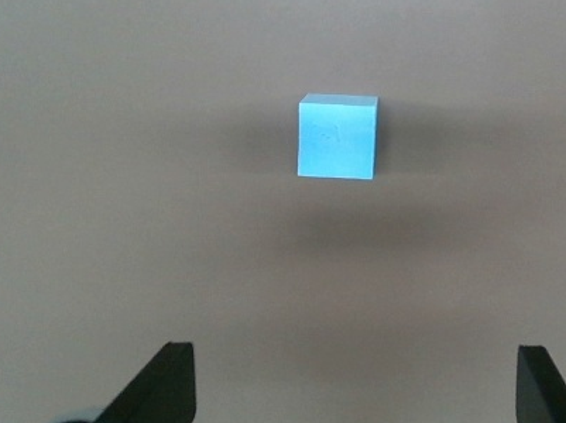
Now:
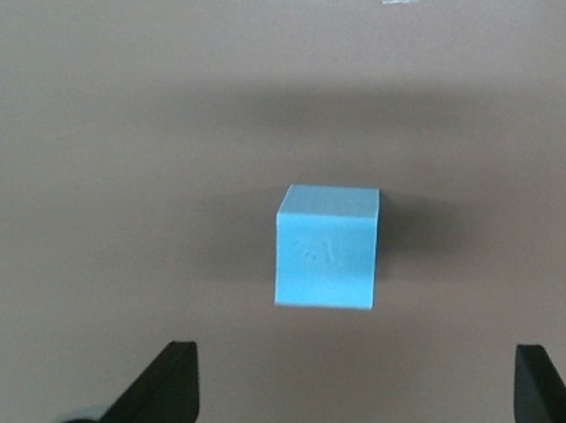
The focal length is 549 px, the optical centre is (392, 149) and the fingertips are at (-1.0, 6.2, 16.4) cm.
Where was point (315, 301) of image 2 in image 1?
[328, 173]
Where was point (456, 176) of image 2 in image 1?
[441, 86]
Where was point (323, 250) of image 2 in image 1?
[334, 132]
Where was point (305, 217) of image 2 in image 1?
[320, 106]
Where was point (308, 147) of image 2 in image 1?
[320, 63]
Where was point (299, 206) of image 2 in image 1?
[315, 100]
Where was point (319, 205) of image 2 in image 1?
[331, 101]
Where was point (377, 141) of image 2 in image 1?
[376, 58]
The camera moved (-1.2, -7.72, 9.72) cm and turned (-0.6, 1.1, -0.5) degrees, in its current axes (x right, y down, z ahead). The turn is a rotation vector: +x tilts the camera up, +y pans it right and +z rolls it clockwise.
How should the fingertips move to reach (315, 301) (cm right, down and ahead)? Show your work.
Match in image 1: (328, 173)
Lens distortion: small
Corrected for the turn = (328, 173) rotated by (0.6, -1.1, 0.5) degrees = (317, 167)
Shift in y = 167 - 301 = -134 px
Pixels from centre = 167 - 149 = 18 px
Depth = (focal length * move down - pixels from centre * move ahead) / shift = (549 * (-7.72) - 18 * 9.72) / (-134) = (-4238.28 - 174.96) / (-134) = -4413.24 / (-134) = 32.9 cm
Right of the camera = (x - centre x) * depth / focal length = (315 - 392) * 32.9 / 549 = -4.6 cm
Down from the camera = (y - centre y) * depth / focal length = (301 - 149) * 32.9 / 549 = 9.1 cm
Offset = (right, down, depth) - fingertips = (-4.6, 9.1, 32.9) - (-1.0, 6.2, 16.4) = (-3.6, 2.9, 16.5) cm
If I closed now, would that point be between the fingertips? no
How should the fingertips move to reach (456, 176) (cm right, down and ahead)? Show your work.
Match in image 1: (441, 86)
Lens distortion: small
Corrected for the turn = (441, 86) rotated by (0.6, -1.1, 0.5) degrees = (431, 81)
Shift in y = 81 - 176 = -95 px
Pixels from centre = 81 - 149 = -68 px
Depth = (focal length * move down - pixels from centre * move ahead) / shift = (549 * (-7.72) - (-68) * 9.72) / (-95) = (-4238.28 - (-660.96)) / (-95) = -3577.32 / (-95) = 37.7 cm
Right of the camera = (x - centre x) * depth / focal length = (456 - 392) * 37.7 / 549 = 4.4 cm
Down from the camera = (y - centre y) * depth / focal length = (176 - 149) * 37.7 / 549 = 1.9 cm
Offset = (right, down, depth) - fingertips = (4.4, 1.9, 37.7) - (-1.0, 6.2, 16.4) = (5.4, -4.3, 21.3) cm
If I closed now, would that point be between the fingertips? no
